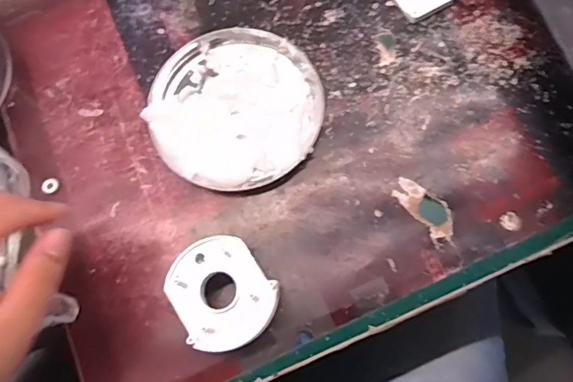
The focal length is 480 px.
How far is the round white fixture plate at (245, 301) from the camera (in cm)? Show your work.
Edges: (221, 235), (221, 352)
Physical size ~ 7.8 cm
Size in pixels = 352 - 235 = 117 px
Distance = focal length * physical size / size in pixels = 480 * 7.8 / 117 = 32.0 cm
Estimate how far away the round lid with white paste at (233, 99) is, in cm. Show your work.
Edges: (140, 113), (325, 113)
Physical size ~ 14.2 cm
Size in pixels = 325 - 140 = 185 px
Distance = focal length * physical size / size in pixels = 480 * 14.2 / 185 = 36.8 cm
